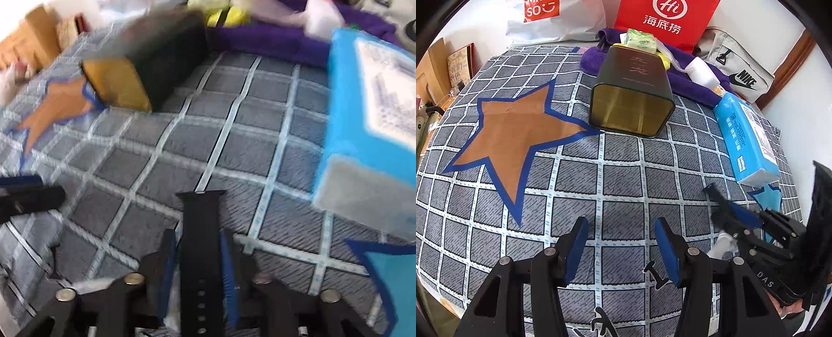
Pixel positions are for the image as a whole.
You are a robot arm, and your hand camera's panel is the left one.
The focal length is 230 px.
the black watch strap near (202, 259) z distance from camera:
10.2 cm.
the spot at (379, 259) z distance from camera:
9.7 cm.
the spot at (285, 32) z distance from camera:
18.6 cm.
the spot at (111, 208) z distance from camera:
14.5 cm.
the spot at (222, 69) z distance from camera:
21.6 cm.
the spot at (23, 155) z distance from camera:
19.8 cm.
